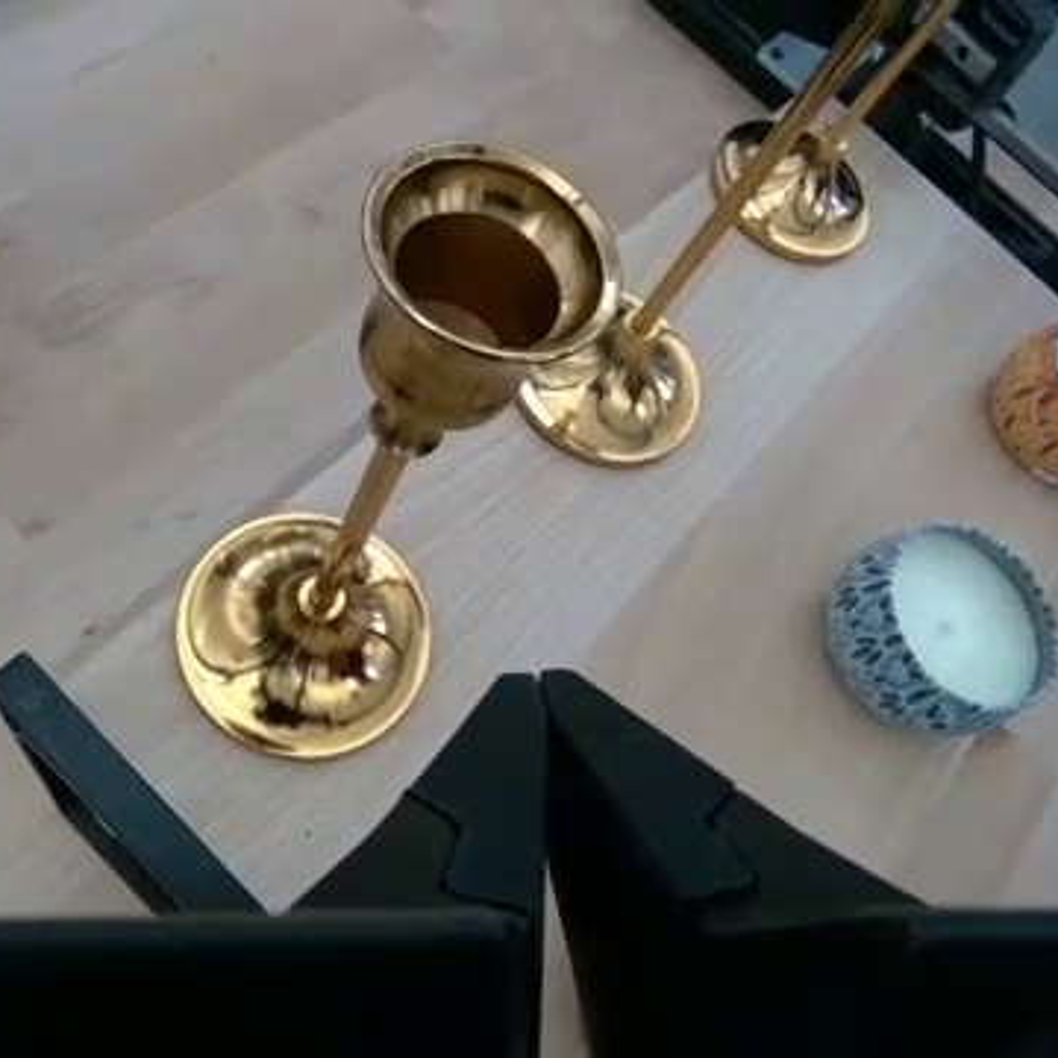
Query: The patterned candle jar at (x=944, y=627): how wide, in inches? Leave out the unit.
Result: 2.7
